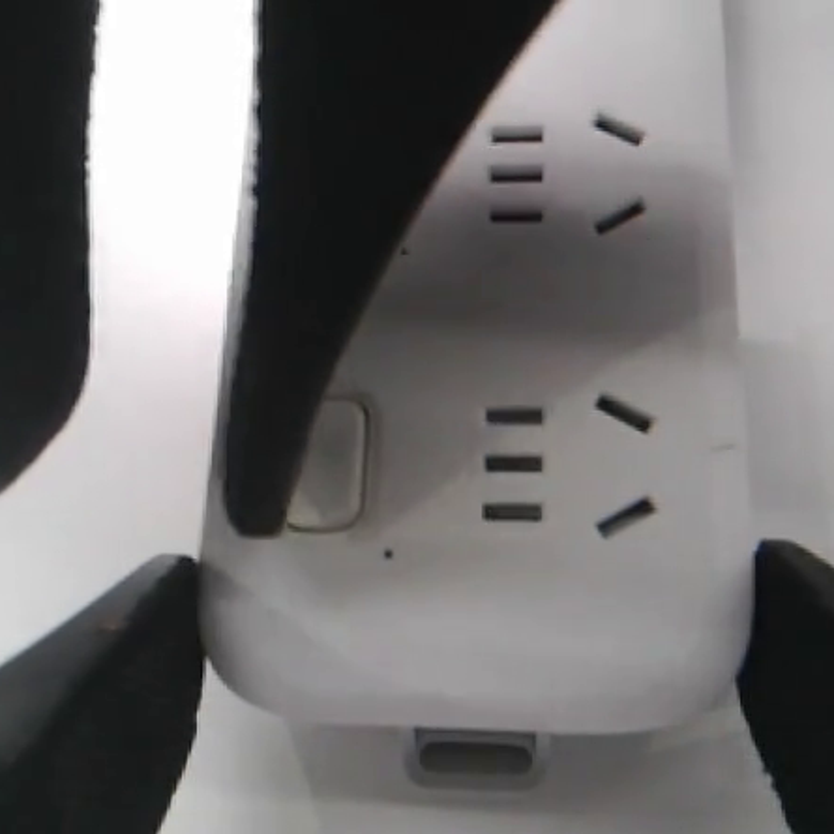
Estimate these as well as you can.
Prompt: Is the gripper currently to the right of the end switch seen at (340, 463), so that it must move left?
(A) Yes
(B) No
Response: A

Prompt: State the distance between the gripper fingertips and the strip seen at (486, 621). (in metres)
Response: 0.012 metres

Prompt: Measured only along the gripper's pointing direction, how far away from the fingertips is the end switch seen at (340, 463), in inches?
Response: 0.2 inches

